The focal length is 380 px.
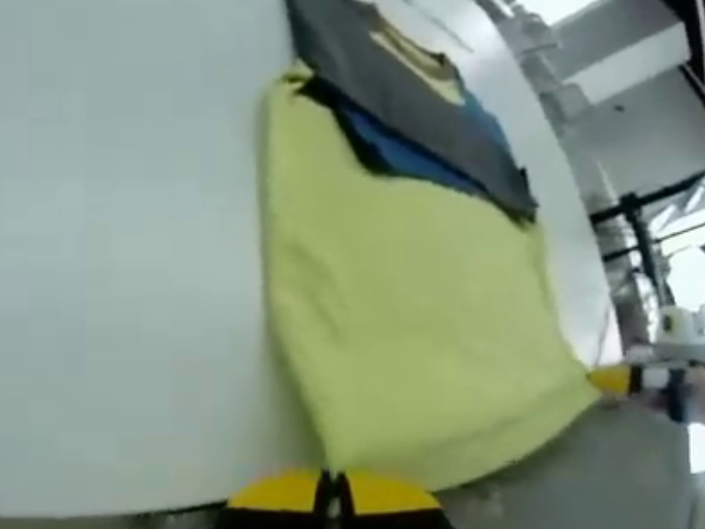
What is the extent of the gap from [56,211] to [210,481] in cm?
11.2

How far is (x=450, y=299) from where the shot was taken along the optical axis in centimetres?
24.1

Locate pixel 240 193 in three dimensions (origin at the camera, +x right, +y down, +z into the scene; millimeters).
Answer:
(-49, -32, 163)

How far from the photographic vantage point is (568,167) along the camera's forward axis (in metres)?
0.84

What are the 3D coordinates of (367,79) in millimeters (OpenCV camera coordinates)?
(13, -141, 266)

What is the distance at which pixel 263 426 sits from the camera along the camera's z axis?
13.2 cm

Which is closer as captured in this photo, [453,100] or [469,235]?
[469,235]

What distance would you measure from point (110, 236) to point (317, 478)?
4.30 inches

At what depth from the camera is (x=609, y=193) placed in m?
1.93

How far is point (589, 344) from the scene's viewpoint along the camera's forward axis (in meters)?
0.48

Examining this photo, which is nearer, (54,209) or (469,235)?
(54,209)

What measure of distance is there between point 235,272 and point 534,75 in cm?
382.9

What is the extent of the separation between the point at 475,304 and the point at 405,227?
3.14 inches

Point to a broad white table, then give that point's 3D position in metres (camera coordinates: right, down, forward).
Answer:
(11, 231), at (-0.116, -0.016, 0.092)

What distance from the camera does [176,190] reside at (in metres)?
0.14

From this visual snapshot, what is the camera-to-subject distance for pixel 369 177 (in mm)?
227

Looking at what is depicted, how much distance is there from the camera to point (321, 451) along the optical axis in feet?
0.47

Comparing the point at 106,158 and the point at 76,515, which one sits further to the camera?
the point at 106,158
